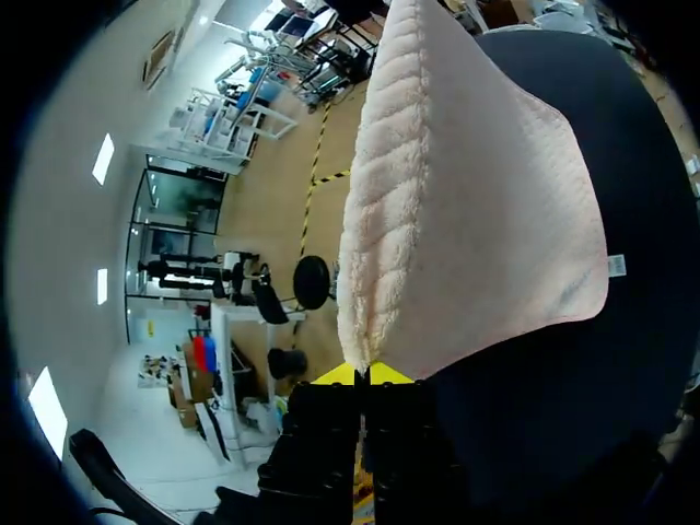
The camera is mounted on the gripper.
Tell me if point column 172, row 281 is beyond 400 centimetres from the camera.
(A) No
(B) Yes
A
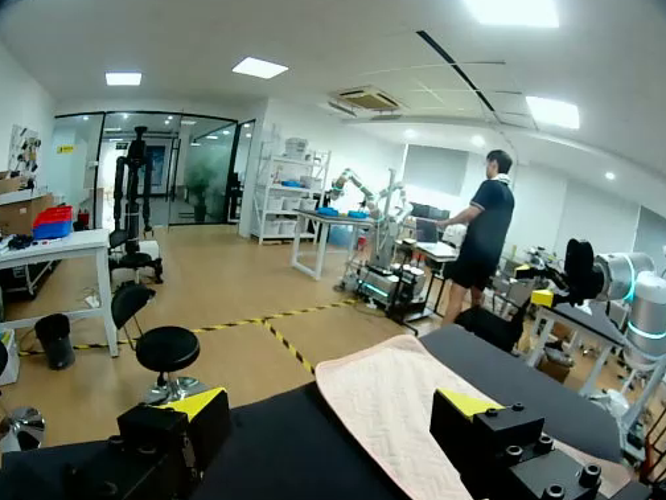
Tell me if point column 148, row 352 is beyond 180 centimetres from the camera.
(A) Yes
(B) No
B
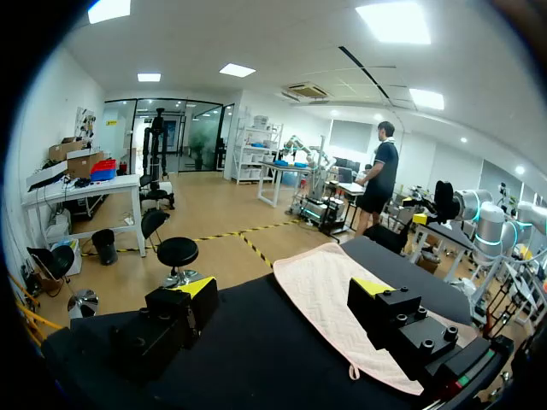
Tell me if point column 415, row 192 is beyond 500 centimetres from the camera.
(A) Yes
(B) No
B
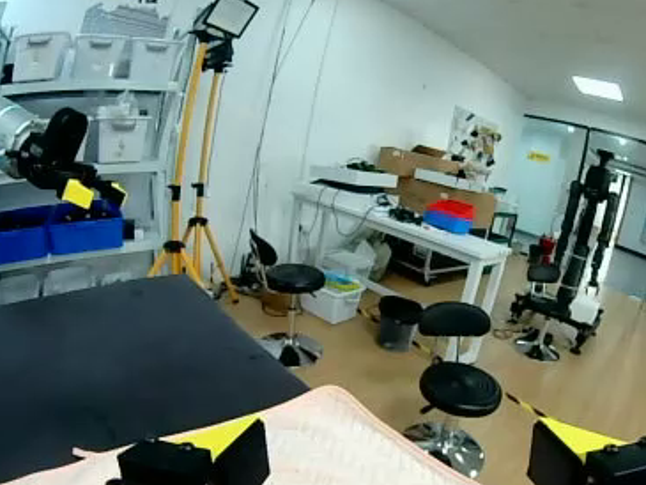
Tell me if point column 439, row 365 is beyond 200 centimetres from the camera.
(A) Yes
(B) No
B
